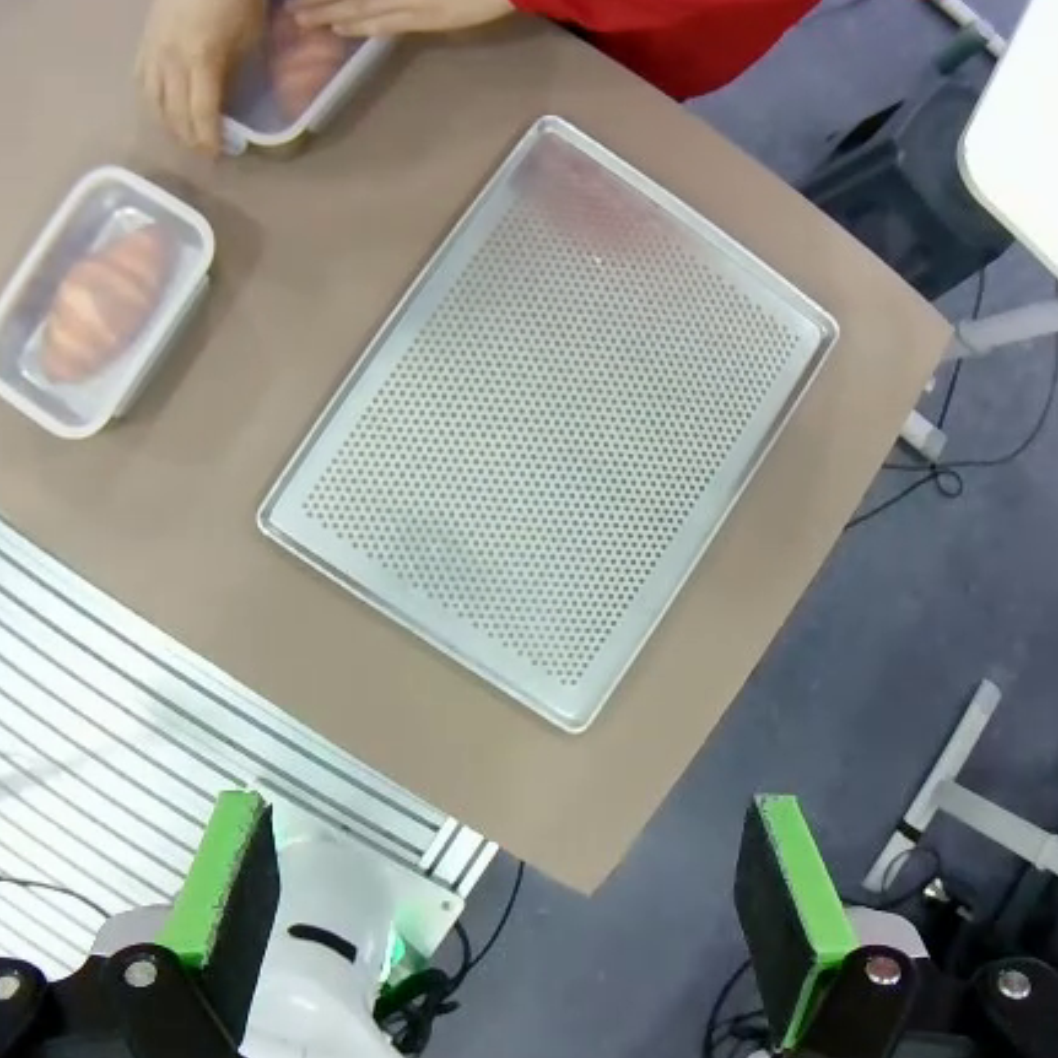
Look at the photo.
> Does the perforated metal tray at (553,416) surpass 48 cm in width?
No.
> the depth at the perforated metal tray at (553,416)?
686 mm.
